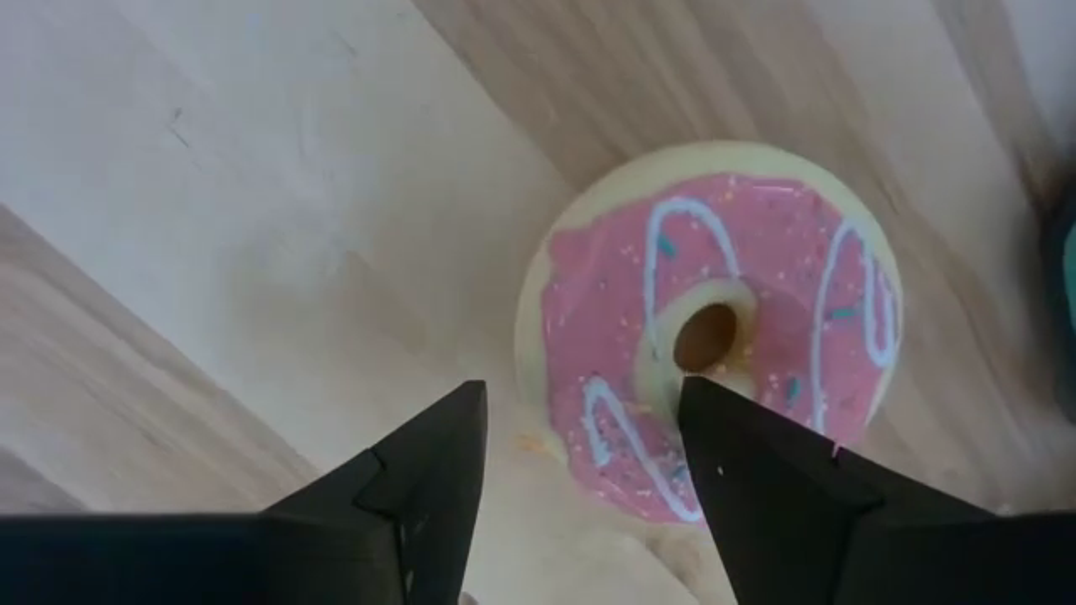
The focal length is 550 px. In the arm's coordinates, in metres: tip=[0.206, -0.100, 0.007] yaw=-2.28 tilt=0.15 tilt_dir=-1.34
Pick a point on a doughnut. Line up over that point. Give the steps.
Doughnut: at (718, 229)
Where the gripper would land: (591, 403)
Gap right in the picture ~ 0.024 m
Gap up in the picture ~ 0.034 m
Picture right, in the arm's axes = (cos(yaw), sin(yaw)) = (cos(-2.28), sin(-2.28)) = (-0.651, -0.759)
Picture up, in the arm's axes = (-sin(yaw), cos(yaw)) = (0.759, -0.651)
Move = gap right * picture right + gap up * picture up = 0.024 * (-0.651, -0.759) + 0.034 * (0.759, -0.651) = (0.010, -0.040) m
Goal = tip + move = (0.206, -0.100) + (0.010, -0.040) = (0.216, -0.140) m
Length of the move = sqrt(0.010**2 + (-0.040)**2) = 0.041 m
Lined up before moving (within 0.02 m)? 0.041 >= 0.02, so no
